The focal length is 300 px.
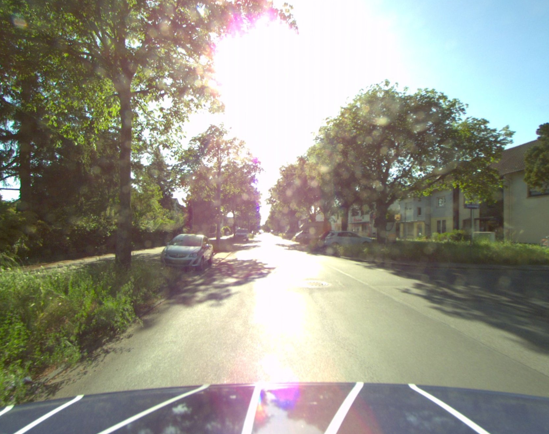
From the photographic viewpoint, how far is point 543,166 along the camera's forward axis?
20.1 m

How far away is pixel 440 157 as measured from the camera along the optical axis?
15687mm

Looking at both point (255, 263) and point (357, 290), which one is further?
point (255, 263)

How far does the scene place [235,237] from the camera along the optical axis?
4282 cm

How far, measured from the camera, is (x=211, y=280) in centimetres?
1043

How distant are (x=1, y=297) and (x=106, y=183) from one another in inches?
641

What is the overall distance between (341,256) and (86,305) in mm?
15422

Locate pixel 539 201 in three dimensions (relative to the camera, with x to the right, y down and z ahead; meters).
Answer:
(21.49, -1.19, 25.70)

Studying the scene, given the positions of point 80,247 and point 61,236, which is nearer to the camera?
point 61,236

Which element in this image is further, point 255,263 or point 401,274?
point 255,263

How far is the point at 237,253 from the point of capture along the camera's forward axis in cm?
2265

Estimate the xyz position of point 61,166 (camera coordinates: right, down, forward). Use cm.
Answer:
(-1174, -276, 1592)

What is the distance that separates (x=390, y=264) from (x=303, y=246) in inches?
646

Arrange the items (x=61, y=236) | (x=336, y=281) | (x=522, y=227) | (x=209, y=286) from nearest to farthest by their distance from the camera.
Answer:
(x=209, y=286) < (x=336, y=281) < (x=61, y=236) < (x=522, y=227)

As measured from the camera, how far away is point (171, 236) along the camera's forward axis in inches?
1167

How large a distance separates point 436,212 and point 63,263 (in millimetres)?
39504

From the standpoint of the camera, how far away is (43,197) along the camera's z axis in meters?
17.9

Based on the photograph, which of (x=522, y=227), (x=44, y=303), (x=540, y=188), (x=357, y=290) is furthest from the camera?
(x=522, y=227)

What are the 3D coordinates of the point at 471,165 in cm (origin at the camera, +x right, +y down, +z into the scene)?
(1101, -283, 1765)

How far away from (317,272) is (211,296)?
207 inches

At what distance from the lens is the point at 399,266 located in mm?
13951

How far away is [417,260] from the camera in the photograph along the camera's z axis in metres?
14.9

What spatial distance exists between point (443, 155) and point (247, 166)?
15.7m
